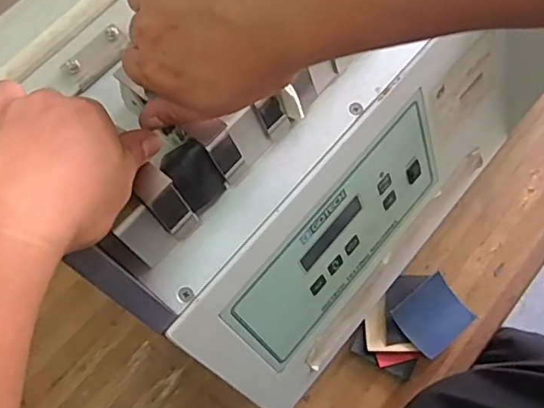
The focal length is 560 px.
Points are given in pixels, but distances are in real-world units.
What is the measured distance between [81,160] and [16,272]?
0.060 meters

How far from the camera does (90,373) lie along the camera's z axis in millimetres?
590

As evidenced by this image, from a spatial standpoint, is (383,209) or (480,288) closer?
(383,209)

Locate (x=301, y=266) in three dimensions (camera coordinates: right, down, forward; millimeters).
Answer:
(23, 47, 422)

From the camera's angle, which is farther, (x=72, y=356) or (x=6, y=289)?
(x=72, y=356)

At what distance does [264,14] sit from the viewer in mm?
255

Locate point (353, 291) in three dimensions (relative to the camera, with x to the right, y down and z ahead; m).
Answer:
(0.073, 0.079, 0.500)

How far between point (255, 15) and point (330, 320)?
1.011 ft

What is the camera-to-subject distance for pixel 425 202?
526 mm

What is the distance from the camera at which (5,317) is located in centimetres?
20.6

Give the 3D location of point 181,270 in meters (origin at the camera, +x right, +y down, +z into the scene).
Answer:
(-0.058, 0.043, 0.366)

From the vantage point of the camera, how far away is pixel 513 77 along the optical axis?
54.1 cm

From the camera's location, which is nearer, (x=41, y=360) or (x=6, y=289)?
(x=6, y=289)

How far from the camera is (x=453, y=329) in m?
0.573

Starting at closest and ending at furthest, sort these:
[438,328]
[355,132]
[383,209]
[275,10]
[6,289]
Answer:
[6,289], [275,10], [355,132], [383,209], [438,328]

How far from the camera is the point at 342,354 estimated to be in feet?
1.906

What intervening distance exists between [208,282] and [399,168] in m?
0.197

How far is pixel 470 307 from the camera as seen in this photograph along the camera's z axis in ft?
1.973

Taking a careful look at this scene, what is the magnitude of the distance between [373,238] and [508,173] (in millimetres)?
259

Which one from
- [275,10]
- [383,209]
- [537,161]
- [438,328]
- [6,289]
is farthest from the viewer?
[537,161]

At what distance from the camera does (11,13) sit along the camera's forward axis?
446 mm

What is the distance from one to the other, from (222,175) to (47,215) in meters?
0.144

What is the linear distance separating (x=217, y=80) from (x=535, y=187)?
490 millimetres
